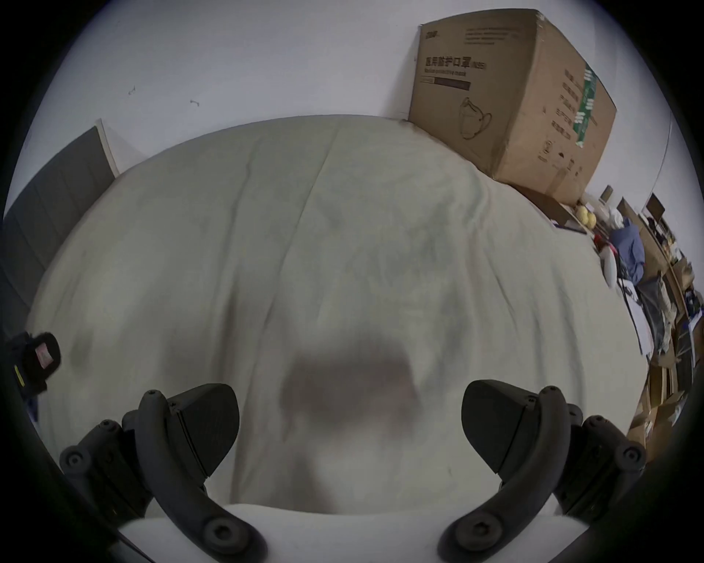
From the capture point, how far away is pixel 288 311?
0.490 ft

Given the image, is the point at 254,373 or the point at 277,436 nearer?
the point at 277,436

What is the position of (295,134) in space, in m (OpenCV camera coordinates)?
(-0.148, -0.385, 0.443)

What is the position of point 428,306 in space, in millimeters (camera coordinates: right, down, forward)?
(61, 19, 160)

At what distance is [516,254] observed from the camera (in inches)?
8.41

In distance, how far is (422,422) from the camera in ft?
0.354

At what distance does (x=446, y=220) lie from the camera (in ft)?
0.767

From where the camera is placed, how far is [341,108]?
0.663 m

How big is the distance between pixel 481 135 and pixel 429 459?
62.0 cm

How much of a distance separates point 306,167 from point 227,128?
711 millimetres

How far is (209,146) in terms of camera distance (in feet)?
1.422

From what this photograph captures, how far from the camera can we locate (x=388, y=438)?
0.333ft

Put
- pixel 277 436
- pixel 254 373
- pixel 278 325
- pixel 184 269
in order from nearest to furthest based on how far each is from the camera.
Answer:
pixel 277 436, pixel 254 373, pixel 278 325, pixel 184 269

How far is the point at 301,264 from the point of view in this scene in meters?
0.177

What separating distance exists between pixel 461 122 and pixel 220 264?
666 millimetres

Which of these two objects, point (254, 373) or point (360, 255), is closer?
point (254, 373)

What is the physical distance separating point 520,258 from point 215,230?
0.372 meters

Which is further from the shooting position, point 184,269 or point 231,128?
point 231,128

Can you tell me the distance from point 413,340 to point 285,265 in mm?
121

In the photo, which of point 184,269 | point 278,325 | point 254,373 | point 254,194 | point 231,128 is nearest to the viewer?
point 254,373

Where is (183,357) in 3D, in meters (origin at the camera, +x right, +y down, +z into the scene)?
(-0.127, 0.057, 0.117)

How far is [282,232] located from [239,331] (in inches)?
4.25

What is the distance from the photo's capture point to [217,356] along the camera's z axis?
0.400 ft
